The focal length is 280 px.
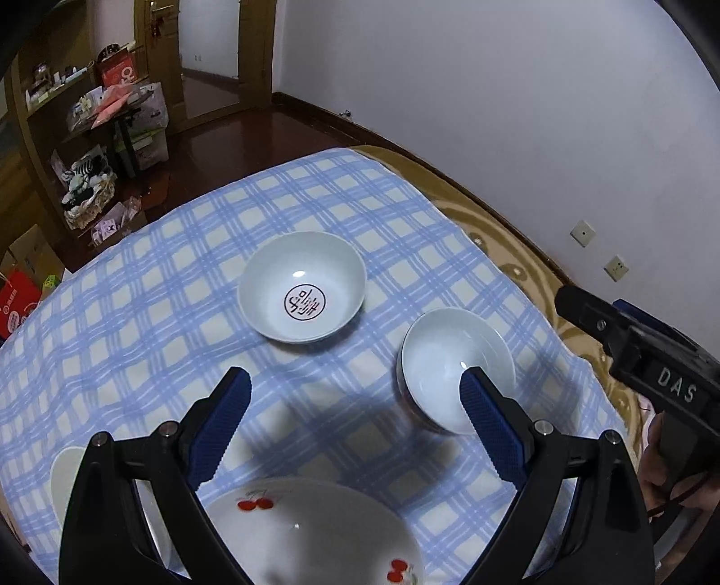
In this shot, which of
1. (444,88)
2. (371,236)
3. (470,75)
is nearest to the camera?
(371,236)

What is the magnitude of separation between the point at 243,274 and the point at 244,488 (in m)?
0.18

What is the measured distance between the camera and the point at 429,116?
1026mm

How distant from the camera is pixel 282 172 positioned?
0.39 meters

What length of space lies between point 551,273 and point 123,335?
24.40 inches

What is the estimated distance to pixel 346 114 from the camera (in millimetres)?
1352

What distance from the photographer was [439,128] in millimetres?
1031

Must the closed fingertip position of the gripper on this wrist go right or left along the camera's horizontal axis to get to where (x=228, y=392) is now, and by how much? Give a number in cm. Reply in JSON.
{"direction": "left", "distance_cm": 4.5}

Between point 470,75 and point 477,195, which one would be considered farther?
point 477,195

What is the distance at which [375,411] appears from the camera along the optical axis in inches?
8.65

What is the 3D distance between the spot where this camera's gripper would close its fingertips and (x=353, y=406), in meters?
0.11

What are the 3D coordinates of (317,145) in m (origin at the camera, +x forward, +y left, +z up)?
(1.376, 0.217, 0.817)

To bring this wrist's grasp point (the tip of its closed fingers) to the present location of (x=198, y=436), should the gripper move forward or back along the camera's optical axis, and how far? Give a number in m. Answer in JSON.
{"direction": "back", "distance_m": 0.068}

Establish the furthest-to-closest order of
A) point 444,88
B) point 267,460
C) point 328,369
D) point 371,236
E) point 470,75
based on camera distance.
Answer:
1. point 444,88
2. point 470,75
3. point 371,236
4. point 328,369
5. point 267,460

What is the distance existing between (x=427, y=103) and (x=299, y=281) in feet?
3.76

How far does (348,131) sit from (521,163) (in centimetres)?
97.4

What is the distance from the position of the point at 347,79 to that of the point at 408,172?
3.917 ft

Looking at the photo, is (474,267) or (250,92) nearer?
(474,267)

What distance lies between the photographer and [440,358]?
264 mm

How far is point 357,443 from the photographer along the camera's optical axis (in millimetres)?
206

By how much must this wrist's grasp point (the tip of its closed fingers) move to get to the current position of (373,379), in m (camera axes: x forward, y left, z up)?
(0.115, -0.016, -0.044)

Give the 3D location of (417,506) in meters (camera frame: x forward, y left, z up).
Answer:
(0.185, -0.053, -0.185)

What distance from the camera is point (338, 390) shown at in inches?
9.07

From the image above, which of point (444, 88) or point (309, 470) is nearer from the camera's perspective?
point (309, 470)

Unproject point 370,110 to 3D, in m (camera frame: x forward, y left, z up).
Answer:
(1.231, -0.073, 0.958)

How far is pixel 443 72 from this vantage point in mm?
833

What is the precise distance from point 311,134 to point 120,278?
4.968 ft
